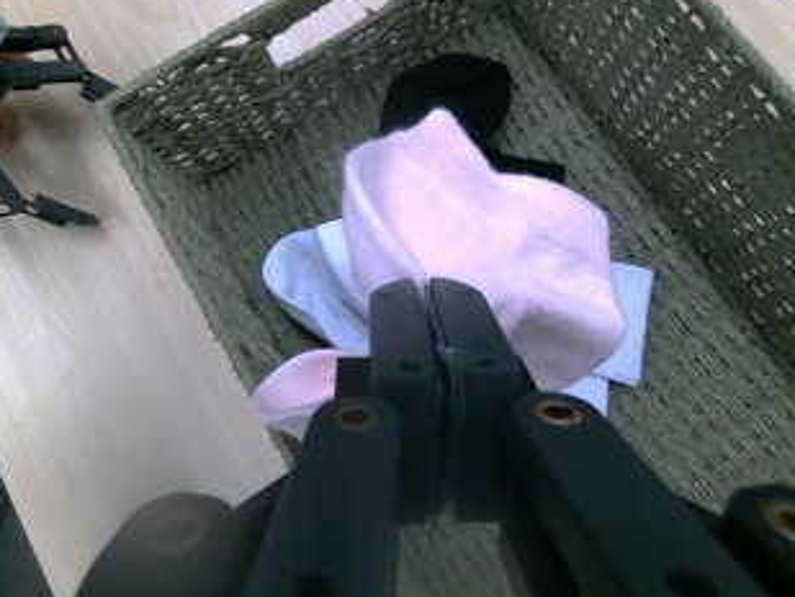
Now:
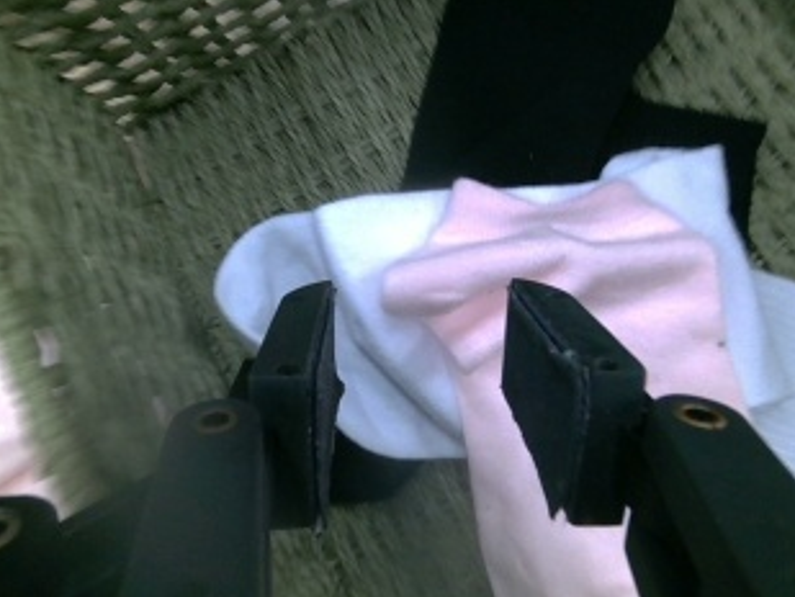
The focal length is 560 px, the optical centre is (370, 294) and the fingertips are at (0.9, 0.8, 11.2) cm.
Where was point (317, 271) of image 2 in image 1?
[318, 262]
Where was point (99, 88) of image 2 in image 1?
[186, 164]
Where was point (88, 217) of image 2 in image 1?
[199, 239]
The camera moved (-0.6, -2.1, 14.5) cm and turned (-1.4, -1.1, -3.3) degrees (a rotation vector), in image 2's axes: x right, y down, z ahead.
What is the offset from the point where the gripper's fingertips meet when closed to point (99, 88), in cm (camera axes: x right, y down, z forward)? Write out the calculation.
In image 1: (186, 164)
Lens distortion: small
With the camera's turn undone = (186, 164) rotated by (1.4, 1.1, 3.3) degrees = (205, 140)
Shift in x = 205 - 99 = 106 px
Pixels from centre = 205 - 370 = -165 px
Depth = (focal length * move right - pixels from centre * move ahead) / shift = (560 * (-0.6) - (-165) * 14.5) / 106 = (-336 - (-2392.5)) / 106 = 2056.5 / 106 = 19.4 cm
Right of the camera = (x - centre x) * depth / focal length = (99 - 370) * 19.4 / 560 = -9.4 cm
Down from the camera = (y - centre y) * depth / focal length = (88 - 294) * 19.4 / 560 = -7.1 cm
From the fingertips = (right, down, depth) - fingertips = (-9.4, -7.1, 19.4) - (0.9, 0.8, 11.2) = (-10.3, -7.9, 8.2) cm
Between the fingers? no
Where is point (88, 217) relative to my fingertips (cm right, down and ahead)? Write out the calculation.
In image 1: (199, 239)
Lens distortion: small
With the camera's turn undone = (199, 239) rotated by (1.4, 1.1, 3.3) degrees = (214, 216)
Shift in x = 214 - 88 = 126 px
Pixels from centre = 214 - 370 = -156 px
Depth = (focal length * move right - pixels from centre * move ahead) / shift = (560 * (-0.6) - (-156) * 14.5) / 126 = (-336 - (-2262)) / 126 = 1926 / 126 = 15.3 cm
Right of the camera = (x - centre x) * depth / focal length = (88 - 370) * 15.3 / 560 = -7.7 cm
Down from the camera = (y - centre y) * depth / focal length = (217 - 294) * 15.3 / 560 = -2.1 cm
From the fingertips = (right, down, depth) - fingertips = (-7.7, -2.1, 15.3) - (0.9, 0.8, 11.2) = (-8.6, -2.9, 4.1) cm
Between the fingers? no
